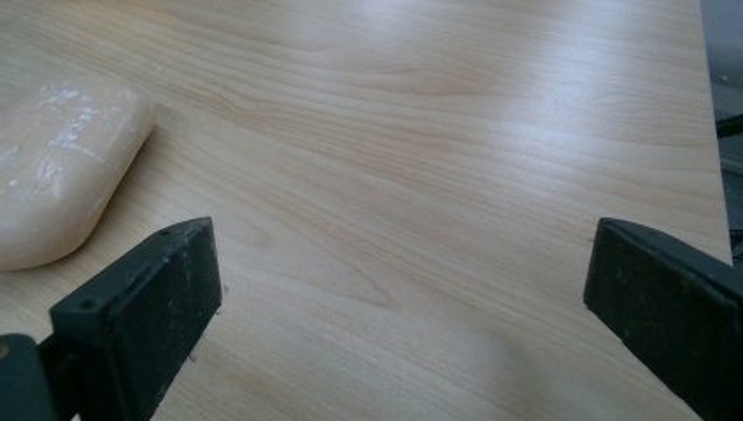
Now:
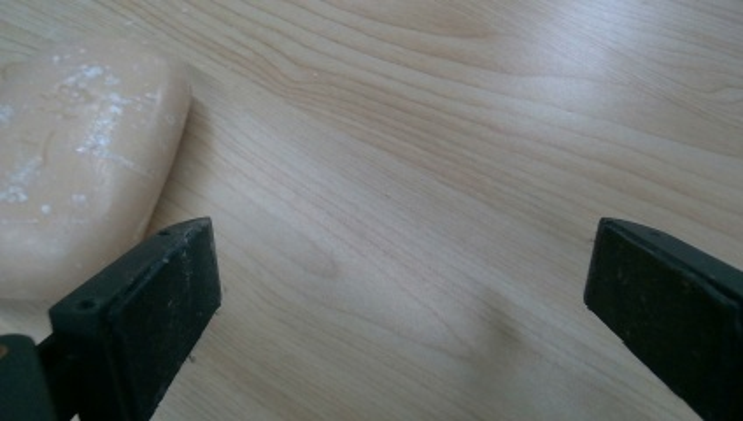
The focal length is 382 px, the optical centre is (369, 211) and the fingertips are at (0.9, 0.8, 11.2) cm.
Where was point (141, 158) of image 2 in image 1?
[102, 151]
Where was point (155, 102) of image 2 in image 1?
[119, 113]
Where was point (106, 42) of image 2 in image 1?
[85, 78]
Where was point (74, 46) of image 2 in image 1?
[60, 80]
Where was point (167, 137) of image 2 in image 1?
[127, 140]
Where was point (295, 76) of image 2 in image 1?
[246, 107]
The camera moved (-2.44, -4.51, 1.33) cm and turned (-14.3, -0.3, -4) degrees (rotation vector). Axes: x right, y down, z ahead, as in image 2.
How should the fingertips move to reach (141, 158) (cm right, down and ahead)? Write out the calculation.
In image 1: (102, 151)
Lens distortion: small
Without the rotation = (102, 151) rotated by (14.3, 0.3, 4) degrees = (92, 27)
Disparity in y = 27 - 158 = -131 px
Pixels from centre = 27 - 211 = -184 px
Depth = (focal length · move down - pixels from centre · move ahead) / disparity = (382 · (-4.51) - (-184) · 1.33) / (-131) = (-1722.82 - (-244.72)) / (-131) = -1478.1 / (-131) = 11.3 cm
Right of the camera = (x - centre x) · depth / focal length = (141 - 369) · 11.3 / 382 = -6.7 cm
Down from the camera = (y - centre y) · depth / focal length = (158 - 211) · 11.3 / 382 = -1.6 cm
From the fingertips = (right, down, depth) - fingertips = (-6.7, -1.6, 11.3) - (0.9, 0.8, 11.2) = (-7.6, -2.4, 0.1) cm
If I closed now, would that point be between the fingertips? no
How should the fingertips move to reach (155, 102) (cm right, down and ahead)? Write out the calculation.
In image 1: (119, 113)
Lens distortion: small
Without the rotation = (119, 113) rotated by (14.3, 0.3, 4) degrees = (106, -17)
Disparity in y = -17 - 102 = -119 px
Pixels from centre = -17 - 211 = -228 px
Depth = (focal length · move down - pixels from centre · move ahead) / disparity = (382 · (-4.51) - (-228) · 1.33) / (-119) = (-1722.82 - (-303.24)) / (-119) = -1419.58 / (-119) = 11.9 cm
Right of the camera = (x - centre x) · depth / focal length = (155 - 369) · 11.9 / 382 = -6.7 cm
Down from the camera = (y - centre y) · depth / focal length = (102 - 211) · 11.9 / 382 = -3.4 cm
From the fingertips = (right, down, depth) - fingertips = (-6.7, -3.4, 11.9) - (0.9, 0.8, 11.2) = (-7.6, -4.2, 0.7) cm
If I closed now, would that point be between the fingertips? no
